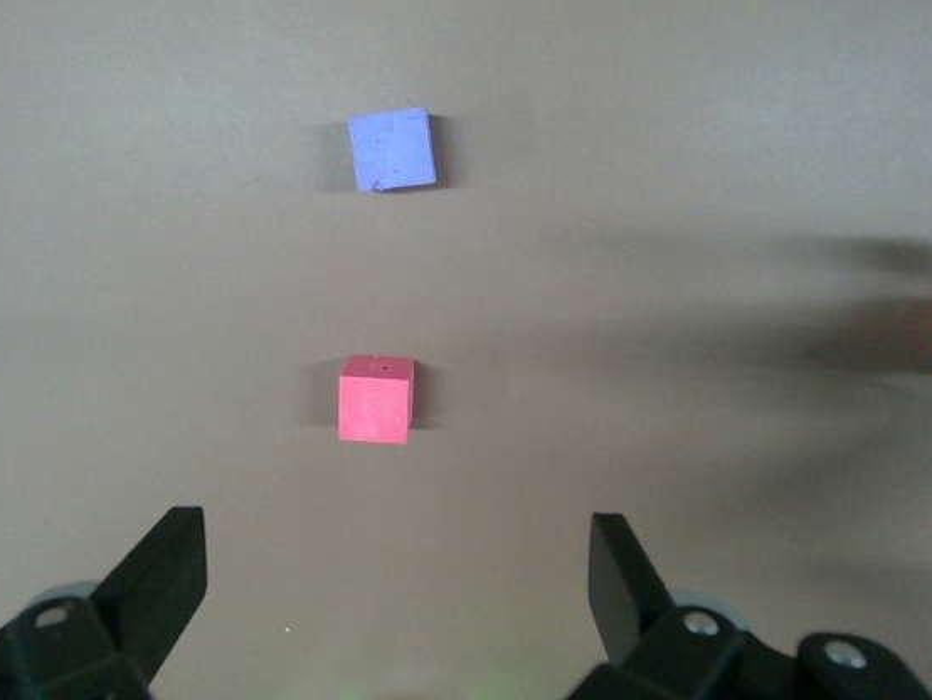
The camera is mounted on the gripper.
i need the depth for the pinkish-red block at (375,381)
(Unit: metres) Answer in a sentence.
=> The depth of the pinkish-red block at (375,381) is 0.554 m.
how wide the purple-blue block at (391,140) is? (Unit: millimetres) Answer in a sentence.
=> For the purple-blue block at (391,140), the width is 61 mm.
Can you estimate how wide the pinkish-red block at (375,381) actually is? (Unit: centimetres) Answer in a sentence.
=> The true width of the pinkish-red block at (375,381) is 6.3 cm.
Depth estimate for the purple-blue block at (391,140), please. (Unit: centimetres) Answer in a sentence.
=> Looking through the camera, the purple-blue block at (391,140) is about 51.1 cm away.
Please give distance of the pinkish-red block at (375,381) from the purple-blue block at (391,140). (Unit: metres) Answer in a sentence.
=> The distance from the pinkish-red block at (375,381) to the purple-blue block at (391,140) is 0.199 m.
